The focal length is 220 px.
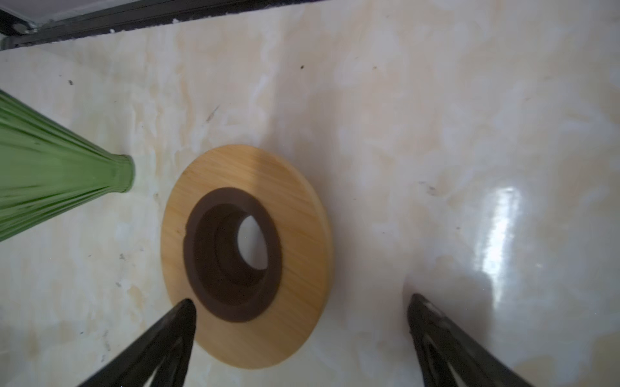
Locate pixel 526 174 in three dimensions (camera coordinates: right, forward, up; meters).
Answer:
(0.086, 0.083, 0.003)

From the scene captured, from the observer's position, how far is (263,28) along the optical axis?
13.4cm

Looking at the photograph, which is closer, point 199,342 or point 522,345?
point 522,345

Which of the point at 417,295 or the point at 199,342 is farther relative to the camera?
the point at 199,342

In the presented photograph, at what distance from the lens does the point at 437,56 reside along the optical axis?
96mm

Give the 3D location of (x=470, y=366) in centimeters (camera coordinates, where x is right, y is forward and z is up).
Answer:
(4.8, 6.1, -4.8)

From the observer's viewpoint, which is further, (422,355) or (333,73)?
(333,73)

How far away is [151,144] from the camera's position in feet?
0.57

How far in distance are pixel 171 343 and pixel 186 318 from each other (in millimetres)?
11

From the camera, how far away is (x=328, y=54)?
0.12m

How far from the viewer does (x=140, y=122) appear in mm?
180

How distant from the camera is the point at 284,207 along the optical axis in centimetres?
9.4

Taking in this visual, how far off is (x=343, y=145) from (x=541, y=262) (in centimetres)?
8.8

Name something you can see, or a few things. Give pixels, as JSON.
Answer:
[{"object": "wooden ring", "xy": [294, 187]}]

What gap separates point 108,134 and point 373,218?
0.24m

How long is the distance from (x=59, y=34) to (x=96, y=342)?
12.44 inches

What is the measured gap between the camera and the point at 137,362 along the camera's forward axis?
63 mm

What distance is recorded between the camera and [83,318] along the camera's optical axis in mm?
208
